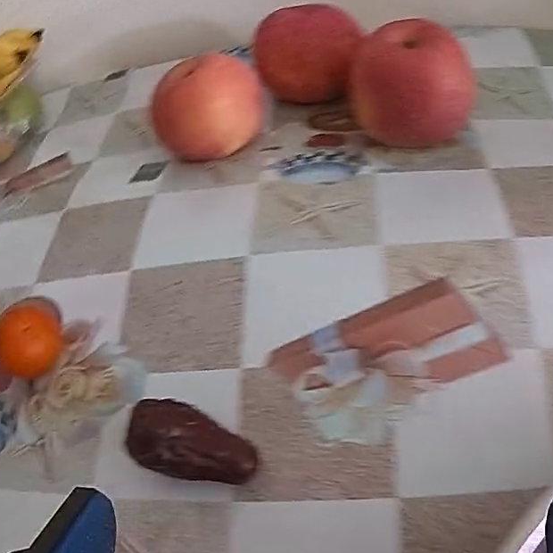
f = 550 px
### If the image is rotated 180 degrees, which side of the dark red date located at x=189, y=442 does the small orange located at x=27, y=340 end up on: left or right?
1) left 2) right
2)

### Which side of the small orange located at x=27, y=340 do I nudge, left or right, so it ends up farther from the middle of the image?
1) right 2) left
1)

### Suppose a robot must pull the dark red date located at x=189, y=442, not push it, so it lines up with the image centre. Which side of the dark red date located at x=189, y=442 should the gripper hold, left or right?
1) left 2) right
2)

